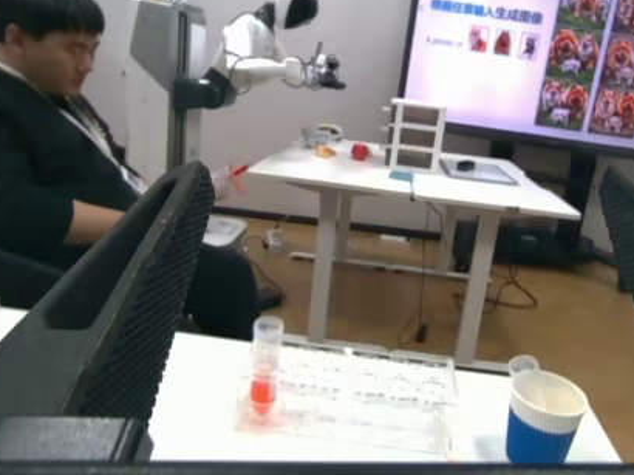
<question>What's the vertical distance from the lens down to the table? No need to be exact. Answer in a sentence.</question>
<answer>The lens's height over the table is 383 mm.</answer>
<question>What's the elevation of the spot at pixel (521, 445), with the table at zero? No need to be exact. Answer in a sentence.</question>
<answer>Measured up from the table, the spot at pixel (521, 445) is at 33 mm.</answer>
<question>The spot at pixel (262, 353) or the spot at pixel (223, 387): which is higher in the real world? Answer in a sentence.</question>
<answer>The one that's higher is the spot at pixel (262, 353).</answer>
